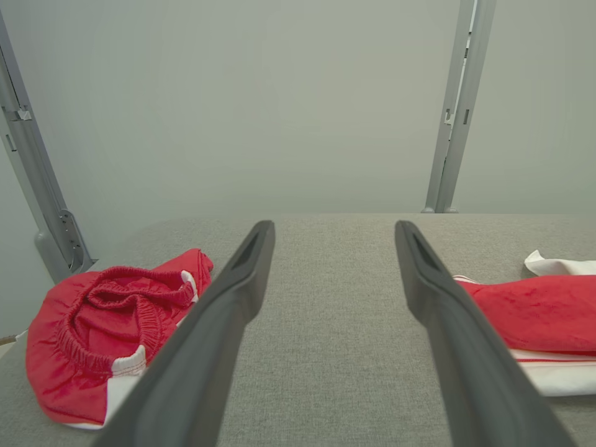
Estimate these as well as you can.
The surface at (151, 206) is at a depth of 32.3 in.
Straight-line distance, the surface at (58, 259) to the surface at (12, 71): 16.8 in.
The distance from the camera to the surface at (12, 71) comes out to 25.8 in.
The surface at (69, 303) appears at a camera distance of 10.5 in.
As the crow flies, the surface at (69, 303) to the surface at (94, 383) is 3.0 in.
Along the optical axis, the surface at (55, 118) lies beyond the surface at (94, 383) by 19.3 in.
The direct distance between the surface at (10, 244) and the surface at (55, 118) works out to 11.8 in.
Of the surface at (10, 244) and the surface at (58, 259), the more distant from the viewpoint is the surface at (58, 259).
